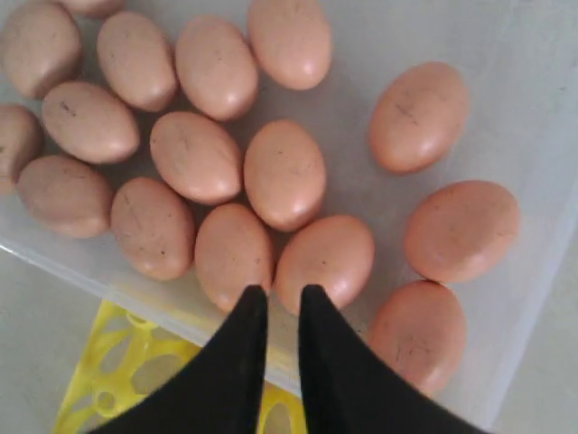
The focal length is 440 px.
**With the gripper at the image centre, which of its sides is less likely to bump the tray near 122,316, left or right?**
Right

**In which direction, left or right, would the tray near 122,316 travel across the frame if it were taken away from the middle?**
Left

